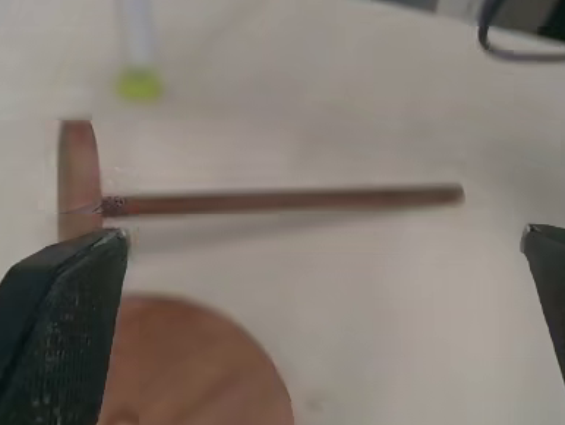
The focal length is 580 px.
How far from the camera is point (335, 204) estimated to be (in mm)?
336

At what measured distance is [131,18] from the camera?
0.416 meters

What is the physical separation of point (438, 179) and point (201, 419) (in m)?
0.233

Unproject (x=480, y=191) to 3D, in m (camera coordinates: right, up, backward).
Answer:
(0.132, 0.014, -0.388)

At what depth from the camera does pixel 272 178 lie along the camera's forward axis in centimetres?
38.1

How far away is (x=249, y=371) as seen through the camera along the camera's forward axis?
0.260 metres

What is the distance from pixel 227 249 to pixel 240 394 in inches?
3.82

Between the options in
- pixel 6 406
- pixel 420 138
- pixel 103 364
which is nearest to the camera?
pixel 6 406

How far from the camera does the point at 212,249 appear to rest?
0.327 metres

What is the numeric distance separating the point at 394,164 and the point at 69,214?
22.5 centimetres

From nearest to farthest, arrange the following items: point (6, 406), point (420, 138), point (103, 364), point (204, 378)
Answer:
point (6, 406) < point (103, 364) < point (204, 378) < point (420, 138)

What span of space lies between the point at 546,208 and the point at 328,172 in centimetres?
14.5

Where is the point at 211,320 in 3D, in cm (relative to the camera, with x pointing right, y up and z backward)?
(-3.4, -5.1, -27.8)

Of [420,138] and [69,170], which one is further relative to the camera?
[420,138]

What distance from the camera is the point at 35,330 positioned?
0.066 meters

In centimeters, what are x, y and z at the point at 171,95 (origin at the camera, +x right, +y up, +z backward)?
(-8.6, 9.1, -45.1)

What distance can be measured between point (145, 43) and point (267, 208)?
0.194m

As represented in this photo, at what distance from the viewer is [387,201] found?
0.356 meters

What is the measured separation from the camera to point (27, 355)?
0.209ft

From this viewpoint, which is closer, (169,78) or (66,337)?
(66,337)

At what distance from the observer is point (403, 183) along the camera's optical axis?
0.386 meters

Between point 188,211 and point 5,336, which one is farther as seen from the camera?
point 188,211

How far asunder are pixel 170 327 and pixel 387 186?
16.6 centimetres
